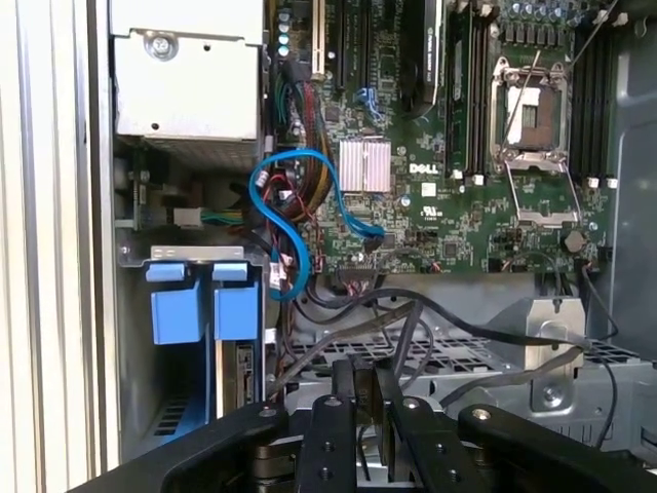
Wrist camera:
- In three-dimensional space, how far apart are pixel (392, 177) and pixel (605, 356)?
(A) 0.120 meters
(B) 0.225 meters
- B
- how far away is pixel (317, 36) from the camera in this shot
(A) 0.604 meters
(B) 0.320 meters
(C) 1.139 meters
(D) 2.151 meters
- B
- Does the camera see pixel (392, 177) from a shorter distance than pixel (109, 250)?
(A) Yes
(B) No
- B
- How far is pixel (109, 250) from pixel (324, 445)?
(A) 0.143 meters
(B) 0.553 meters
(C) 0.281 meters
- A
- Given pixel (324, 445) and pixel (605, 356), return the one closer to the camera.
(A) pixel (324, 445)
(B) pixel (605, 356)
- A
